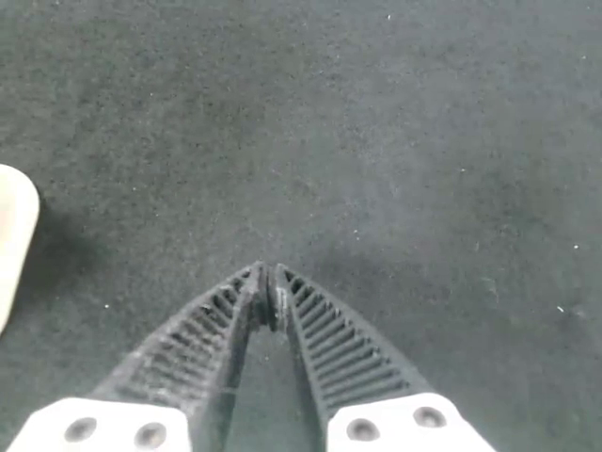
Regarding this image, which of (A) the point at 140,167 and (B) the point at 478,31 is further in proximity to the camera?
(B) the point at 478,31

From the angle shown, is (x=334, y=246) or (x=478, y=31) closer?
(x=334, y=246)

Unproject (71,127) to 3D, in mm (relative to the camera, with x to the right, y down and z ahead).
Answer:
(-93, -37, 176)

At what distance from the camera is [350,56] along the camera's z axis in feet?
0.65

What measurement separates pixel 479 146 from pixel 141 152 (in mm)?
145

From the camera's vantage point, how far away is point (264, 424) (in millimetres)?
151

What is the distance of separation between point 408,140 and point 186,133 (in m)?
0.10

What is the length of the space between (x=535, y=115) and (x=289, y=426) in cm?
17.1

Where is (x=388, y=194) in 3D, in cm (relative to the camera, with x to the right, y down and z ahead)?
(3.9, -1.0, 18.0)

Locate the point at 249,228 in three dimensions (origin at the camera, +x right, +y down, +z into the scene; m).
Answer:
(-0.019, 0.004, 0.170)

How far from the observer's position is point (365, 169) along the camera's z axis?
182 millimetres

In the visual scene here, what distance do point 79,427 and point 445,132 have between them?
0.17 m

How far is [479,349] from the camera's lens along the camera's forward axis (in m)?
0.17

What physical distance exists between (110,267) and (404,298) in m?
0.11

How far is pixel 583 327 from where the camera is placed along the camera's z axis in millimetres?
171

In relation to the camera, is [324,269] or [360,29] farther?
[360,29]

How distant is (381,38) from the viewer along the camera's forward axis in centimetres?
20.2

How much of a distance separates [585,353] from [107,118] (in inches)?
8.45

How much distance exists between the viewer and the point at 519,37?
20.9cm

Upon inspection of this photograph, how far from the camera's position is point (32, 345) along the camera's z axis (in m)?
0.15

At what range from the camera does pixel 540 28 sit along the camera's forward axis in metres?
0.21
